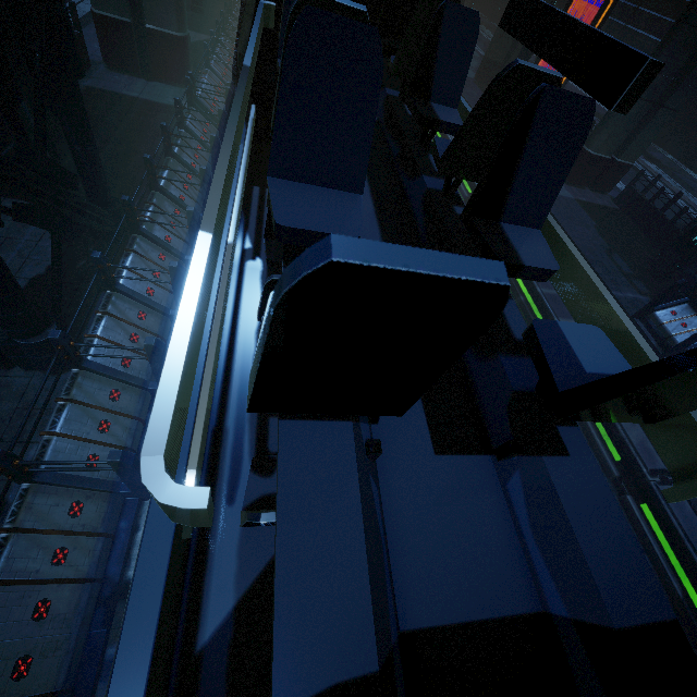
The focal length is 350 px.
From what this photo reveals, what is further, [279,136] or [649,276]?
[649,276]

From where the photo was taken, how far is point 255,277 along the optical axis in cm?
443

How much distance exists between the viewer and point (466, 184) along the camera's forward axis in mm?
13227

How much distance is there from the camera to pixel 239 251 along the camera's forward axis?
464 cm

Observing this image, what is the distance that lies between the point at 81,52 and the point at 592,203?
54.8ft

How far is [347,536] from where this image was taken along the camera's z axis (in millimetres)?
1188

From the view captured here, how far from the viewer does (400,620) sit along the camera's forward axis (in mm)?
1220

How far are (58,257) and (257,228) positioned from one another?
2.46 meters

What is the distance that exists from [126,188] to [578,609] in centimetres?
869

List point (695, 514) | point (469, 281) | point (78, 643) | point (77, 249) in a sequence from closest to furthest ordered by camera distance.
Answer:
point (469, 281), point (78, 643), point (77, 249), point (695, 514)

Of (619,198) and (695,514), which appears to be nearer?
(695,514)

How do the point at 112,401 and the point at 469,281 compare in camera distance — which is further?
the point at 112,401

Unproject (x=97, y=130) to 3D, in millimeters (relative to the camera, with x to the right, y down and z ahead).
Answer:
(-5630, -4897, 7816)

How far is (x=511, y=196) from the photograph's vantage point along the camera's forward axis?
6.83 feet

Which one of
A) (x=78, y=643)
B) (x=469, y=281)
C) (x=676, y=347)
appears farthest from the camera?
(x=676, y=347)

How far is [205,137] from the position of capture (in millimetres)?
7855

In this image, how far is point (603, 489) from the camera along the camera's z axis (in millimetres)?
1565

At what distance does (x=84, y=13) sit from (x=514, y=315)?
57.2ft

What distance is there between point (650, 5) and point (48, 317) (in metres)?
37.9

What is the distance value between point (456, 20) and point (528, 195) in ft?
6.83

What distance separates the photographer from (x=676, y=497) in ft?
4.91

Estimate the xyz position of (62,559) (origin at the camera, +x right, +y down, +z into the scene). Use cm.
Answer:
(-247, 182, 301)

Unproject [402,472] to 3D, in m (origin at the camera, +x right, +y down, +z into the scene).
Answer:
(0.24, 0.55, 1.55)
